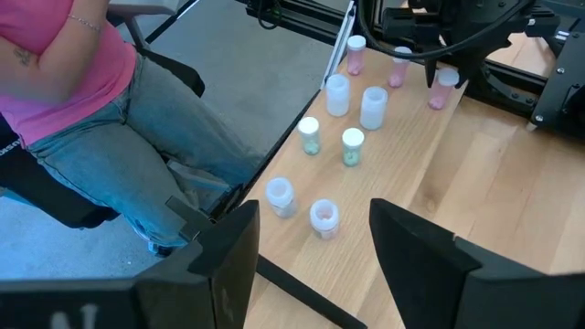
(1) To find the white-topped bottle at (324, 208) in the image after spotting the small bottle at (448, 76), should I look left or right?
Solution: Left.
(2) Measuring distance in pixels from the image's bottom edge, which of the white-topped bottle at (324, 208) or the small bottle at (448, 76) is closer?
Solution: The white-topped bottle.
(3) If a box is put right beside the small bottle at (448, 76) on its right-hand side in the picture, is it horizontally closer to the pink bottle at (356, 42) than the small bottle at (448, 76) is?
Solution: No.
(4) Ranking the objects by how close they appear to the image's bottom edge, closest first, does the white-topped bottle at (324, 208) rank above the pink bottle at (356, 42)?
Solution: Yes.
